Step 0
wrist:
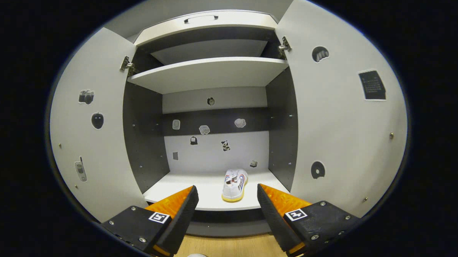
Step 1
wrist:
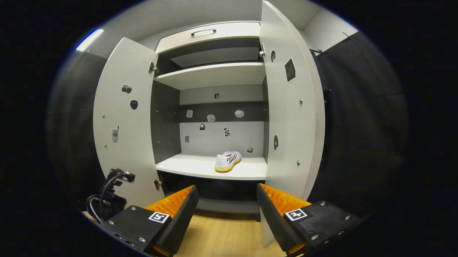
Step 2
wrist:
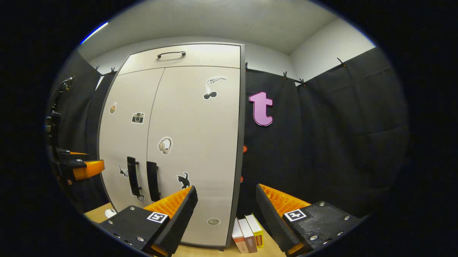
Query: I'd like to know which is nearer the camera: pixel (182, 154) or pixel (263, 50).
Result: pixel (182, 154)
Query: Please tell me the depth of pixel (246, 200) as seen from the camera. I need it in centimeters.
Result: 66.7
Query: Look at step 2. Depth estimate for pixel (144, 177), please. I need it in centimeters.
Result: 24.5
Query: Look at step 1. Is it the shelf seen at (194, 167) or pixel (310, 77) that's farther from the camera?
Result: shelf seen at (194, 167)
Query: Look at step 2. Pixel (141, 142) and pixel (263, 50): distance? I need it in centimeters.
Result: 157.0
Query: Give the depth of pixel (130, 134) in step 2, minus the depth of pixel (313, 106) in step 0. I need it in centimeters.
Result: 5.7
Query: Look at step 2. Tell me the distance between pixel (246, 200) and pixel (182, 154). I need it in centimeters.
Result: 66.3
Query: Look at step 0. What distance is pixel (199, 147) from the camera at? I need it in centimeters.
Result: 55.8
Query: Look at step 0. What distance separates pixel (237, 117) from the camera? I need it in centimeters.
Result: 55.5
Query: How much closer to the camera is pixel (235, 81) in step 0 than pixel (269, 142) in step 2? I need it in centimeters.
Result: 28.4
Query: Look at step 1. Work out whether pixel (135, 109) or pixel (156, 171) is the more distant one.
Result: pixel (156, 171)
